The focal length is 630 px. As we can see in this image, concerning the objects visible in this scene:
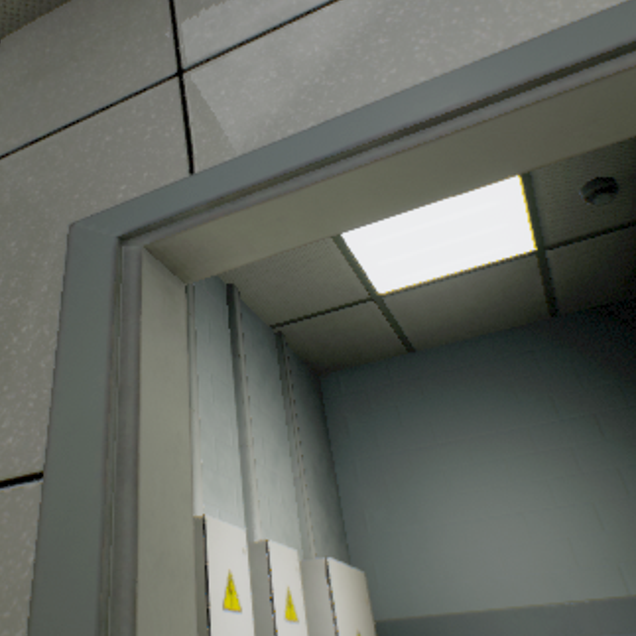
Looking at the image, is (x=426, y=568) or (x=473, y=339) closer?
(x=426, y=568)

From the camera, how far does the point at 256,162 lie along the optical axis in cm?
132

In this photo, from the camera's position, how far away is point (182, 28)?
1.69 metres

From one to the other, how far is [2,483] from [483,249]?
322 centimetres

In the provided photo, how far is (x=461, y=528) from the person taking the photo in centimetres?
458

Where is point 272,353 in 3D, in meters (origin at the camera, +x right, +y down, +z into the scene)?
(-0.33, 0.22, 4.37)

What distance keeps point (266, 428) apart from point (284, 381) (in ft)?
1.75

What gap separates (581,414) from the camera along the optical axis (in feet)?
15.2

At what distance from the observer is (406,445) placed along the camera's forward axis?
4.89 metres

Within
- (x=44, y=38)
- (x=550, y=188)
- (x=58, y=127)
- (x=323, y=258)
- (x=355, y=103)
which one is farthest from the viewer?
(x=323, y=258)

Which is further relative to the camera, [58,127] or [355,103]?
[58,127]

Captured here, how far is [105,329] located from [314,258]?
256 centimetres

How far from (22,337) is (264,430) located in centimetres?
254

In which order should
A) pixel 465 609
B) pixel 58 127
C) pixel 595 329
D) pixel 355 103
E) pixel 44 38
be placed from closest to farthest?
pixel 355 103 < pixel 58 127 < pixel 44 38 < pixel 465 609 < pixel 595 329

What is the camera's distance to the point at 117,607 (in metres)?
1.06

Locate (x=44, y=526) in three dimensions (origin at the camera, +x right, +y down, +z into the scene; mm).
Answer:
(-499, 373, 1138)

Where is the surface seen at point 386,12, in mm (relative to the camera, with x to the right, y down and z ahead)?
(157, -706, 1415)

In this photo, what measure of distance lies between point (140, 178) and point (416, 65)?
2.26 feet

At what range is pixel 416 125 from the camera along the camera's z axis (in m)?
1.22

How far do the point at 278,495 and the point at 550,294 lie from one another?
2.27m

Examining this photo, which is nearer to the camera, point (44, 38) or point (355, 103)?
point (355, 103)

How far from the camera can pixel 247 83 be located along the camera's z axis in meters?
1.49

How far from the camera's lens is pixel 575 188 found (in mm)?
3544
